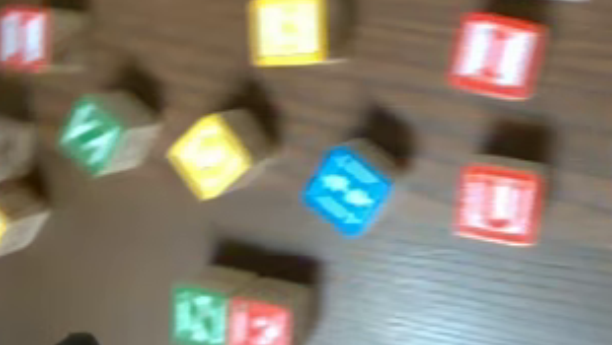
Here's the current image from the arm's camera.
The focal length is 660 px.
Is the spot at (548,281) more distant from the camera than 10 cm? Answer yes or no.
yes
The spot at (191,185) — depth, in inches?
around 13.9 in
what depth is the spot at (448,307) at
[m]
around 0.307 m
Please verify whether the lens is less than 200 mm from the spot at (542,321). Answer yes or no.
no
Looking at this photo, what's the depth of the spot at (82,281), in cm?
around 39.2 cm
